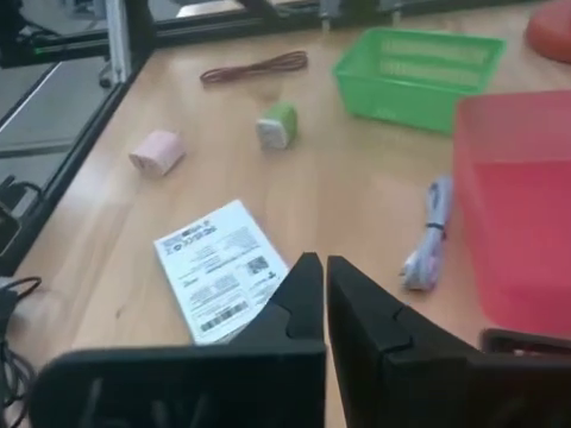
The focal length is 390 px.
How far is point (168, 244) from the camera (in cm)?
32.4
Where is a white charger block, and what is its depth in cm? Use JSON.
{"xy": [158, 152], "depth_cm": 40.0}
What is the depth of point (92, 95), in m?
2.44
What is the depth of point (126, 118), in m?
0.51
